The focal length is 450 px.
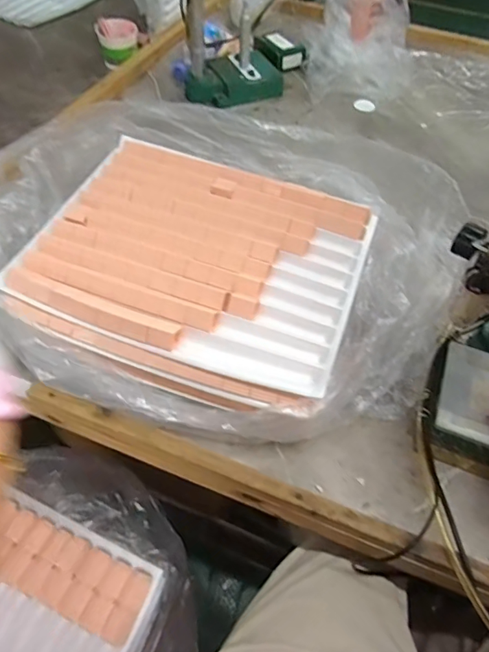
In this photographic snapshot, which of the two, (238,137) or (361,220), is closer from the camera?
(361,220)

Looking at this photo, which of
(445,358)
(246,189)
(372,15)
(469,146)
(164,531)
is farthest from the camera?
(372,15)

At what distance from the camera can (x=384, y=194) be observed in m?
0.771

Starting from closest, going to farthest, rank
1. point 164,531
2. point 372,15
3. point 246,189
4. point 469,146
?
1. point 246,189
2. point 164,531
3. point 469,146
4. point 372,15

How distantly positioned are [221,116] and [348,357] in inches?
17.45

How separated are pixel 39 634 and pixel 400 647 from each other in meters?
0.409

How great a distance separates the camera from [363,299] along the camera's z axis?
20.99 inches

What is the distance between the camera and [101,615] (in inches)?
21.50

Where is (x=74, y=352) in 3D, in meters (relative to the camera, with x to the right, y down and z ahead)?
(-0.193, 0.030, 0.520)

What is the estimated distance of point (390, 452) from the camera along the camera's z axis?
1.722 ft

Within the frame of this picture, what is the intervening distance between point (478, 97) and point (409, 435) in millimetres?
824

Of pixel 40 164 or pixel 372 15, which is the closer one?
pixel 40 164

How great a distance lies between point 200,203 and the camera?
1.950 feet

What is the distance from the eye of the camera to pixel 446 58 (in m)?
1.014

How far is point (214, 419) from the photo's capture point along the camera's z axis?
49.6cm

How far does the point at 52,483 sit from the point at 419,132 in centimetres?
88.0

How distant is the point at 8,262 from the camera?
1.778 feet

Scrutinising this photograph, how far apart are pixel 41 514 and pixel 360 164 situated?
732 millimetres

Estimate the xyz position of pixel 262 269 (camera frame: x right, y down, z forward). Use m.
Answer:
(0.022, -0.067, 0.535)

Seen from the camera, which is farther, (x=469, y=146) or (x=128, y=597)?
(x=469, y=146)

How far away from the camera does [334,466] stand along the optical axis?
51.5 centimetres

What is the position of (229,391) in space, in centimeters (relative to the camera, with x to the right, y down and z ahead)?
(-1.6, 6.9, 48.4)

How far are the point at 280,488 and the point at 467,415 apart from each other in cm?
22.7
